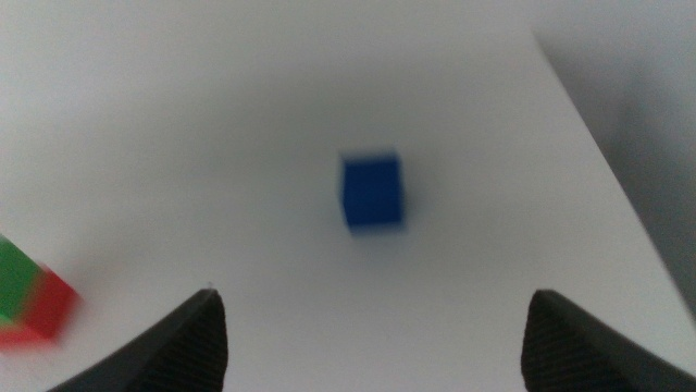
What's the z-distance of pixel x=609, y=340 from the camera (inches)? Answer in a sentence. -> The depth is 3.5 in.
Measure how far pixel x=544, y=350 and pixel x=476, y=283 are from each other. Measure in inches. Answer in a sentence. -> It's about 10.6 in.
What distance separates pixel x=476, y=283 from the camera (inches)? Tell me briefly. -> Close to 14.5 in.
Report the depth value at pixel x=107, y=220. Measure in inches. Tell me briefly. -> Roughly 18.6 in from the viewpoint.
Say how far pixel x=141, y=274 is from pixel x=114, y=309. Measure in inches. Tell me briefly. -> Close to 1.4 in.
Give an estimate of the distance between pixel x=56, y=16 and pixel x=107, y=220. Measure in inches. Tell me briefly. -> Straight line: 10.7 in.
